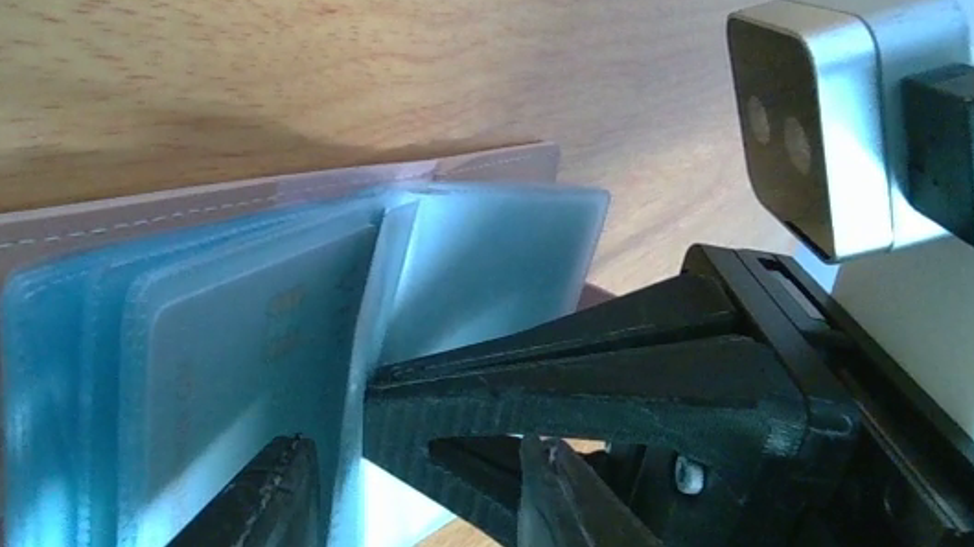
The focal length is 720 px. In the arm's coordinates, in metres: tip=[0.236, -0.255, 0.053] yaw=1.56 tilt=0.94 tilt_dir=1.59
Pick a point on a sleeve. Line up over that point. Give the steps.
Sleeve: pixel (273, 337)
Where the gripper would land: (263, 390)
Error right in the image ≈ 0.003 m
Error up in the image ≈ 0.008 m
Image right, in the arm's axes = (cos(yaw), sin(yaw)) = (cos(1.56), sin(1.56)) = (0.011, 1.000)
Image up, in the arm's axes = (-sin(yaw), cos(yaw)) = (-1.000, 0.011)
Move = error right × image right + error up × image up = 0.003 × (0.011, 1.000) + 0.008 × (-1.000, 0.011) = (-0.008, 0.003) m
Goal = tip + move = (0.236, -0.255) + (-0.008, 0.003) = (0.228, -0.252) m
Length of the move = √((-0.008)² + 0.003²) = 0.009 m
Lined up before the move (within 0.02 m)? 0.009 < 0.02, so yes
